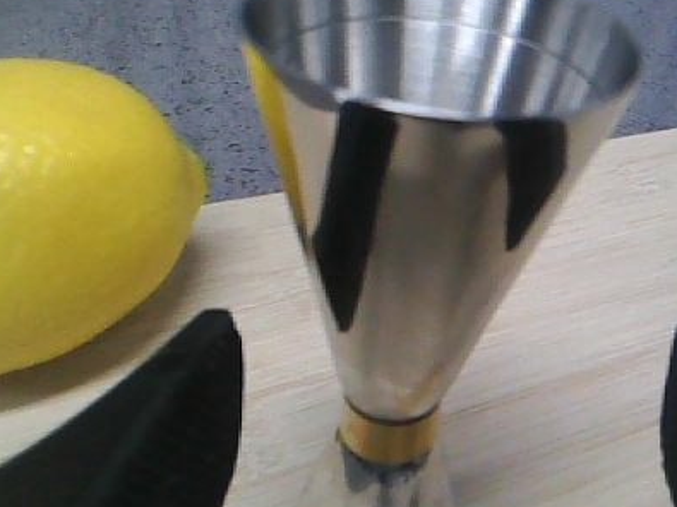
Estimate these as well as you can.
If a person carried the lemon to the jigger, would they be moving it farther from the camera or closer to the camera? closer
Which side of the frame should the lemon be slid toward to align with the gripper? right
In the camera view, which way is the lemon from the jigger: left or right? left
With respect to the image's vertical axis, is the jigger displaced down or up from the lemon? up
